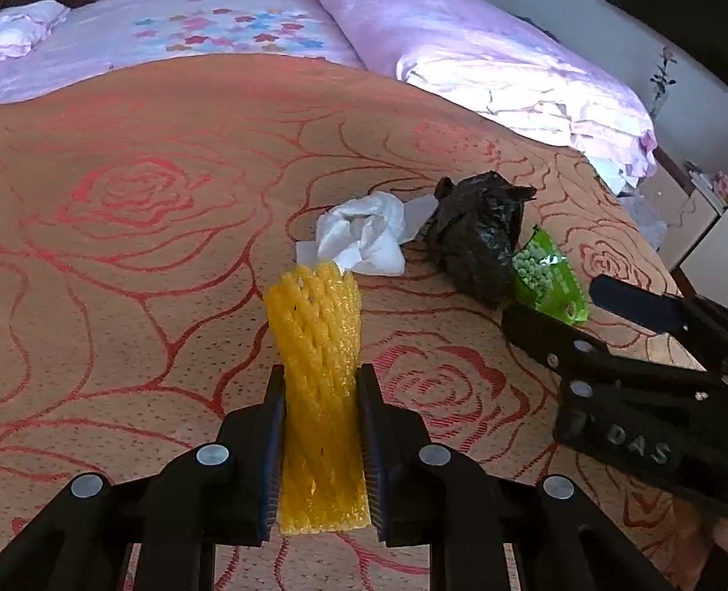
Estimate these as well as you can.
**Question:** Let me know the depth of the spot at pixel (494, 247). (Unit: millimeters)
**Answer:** Roughly 168 millimeters

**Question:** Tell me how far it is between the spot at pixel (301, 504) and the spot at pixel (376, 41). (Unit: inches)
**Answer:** Roughly 28 inches

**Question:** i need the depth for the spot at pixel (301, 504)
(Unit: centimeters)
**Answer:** Roughly 9 centimeters

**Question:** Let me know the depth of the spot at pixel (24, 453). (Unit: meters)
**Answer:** Roughly 0.10 meters

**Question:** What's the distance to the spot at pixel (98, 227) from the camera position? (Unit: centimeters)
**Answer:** Roughly 16 centimeters

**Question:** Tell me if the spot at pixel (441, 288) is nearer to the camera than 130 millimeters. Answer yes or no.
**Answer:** No

